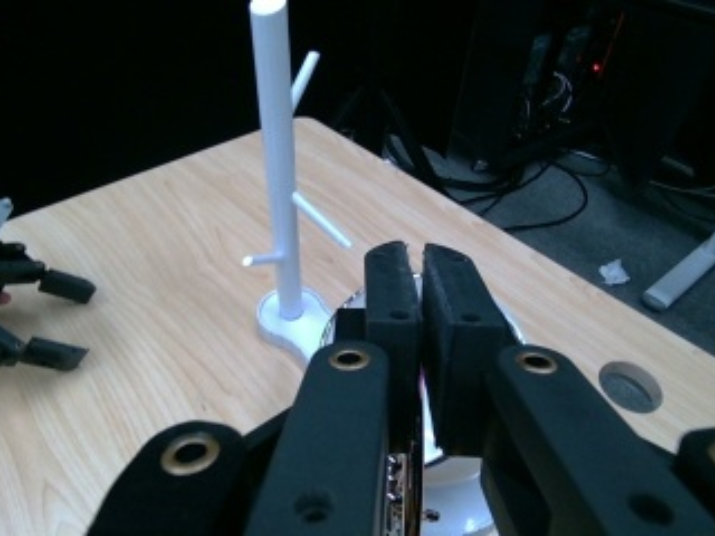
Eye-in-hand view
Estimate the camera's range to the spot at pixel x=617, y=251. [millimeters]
about 1484 millimeters
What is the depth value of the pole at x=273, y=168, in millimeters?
about 320 millimeters
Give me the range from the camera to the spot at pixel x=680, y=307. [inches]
about 52.0 inches
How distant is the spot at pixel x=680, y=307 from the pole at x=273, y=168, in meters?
about 1.398 meters
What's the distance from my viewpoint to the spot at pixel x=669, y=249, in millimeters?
about 1490 millimeters
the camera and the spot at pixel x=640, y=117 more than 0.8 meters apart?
yes
